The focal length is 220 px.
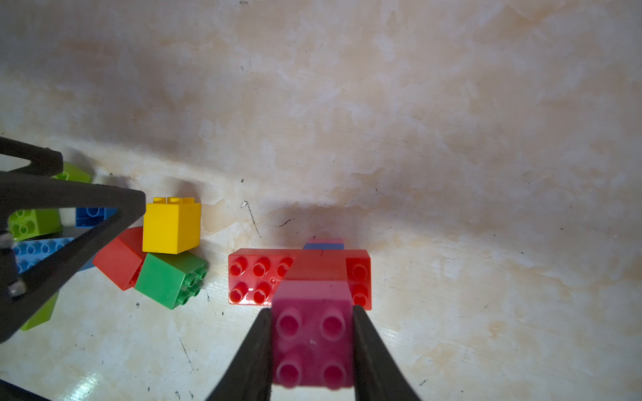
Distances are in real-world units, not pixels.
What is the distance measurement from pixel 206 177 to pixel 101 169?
11.4 cm

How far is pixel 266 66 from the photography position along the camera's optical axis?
0.21 meters

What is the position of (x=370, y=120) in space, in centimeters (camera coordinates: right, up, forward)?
(5.1, 6.1, 20.0)

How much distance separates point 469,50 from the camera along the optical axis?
192 millimetres

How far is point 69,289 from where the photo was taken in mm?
233

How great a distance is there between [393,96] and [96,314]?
35.3 centimetres

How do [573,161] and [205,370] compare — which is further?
[205,370]

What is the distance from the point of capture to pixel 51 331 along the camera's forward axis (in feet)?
0.77

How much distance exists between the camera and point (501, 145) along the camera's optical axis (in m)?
0.19

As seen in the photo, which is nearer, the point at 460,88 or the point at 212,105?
the point at 460,88

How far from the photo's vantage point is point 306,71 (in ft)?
0.68

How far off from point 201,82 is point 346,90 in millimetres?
141

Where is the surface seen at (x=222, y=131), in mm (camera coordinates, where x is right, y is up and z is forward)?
(-86, 55, 216)

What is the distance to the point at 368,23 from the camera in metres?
0.20

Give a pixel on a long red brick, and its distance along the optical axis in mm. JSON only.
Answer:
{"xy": [257, 277], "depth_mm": 147}

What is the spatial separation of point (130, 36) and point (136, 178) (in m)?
0.14

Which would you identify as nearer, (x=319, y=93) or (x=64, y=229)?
(x=319, y=93)

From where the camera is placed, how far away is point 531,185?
7.29 inches

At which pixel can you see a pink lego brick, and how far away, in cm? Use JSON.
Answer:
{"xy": [313, 347], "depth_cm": 8.4}
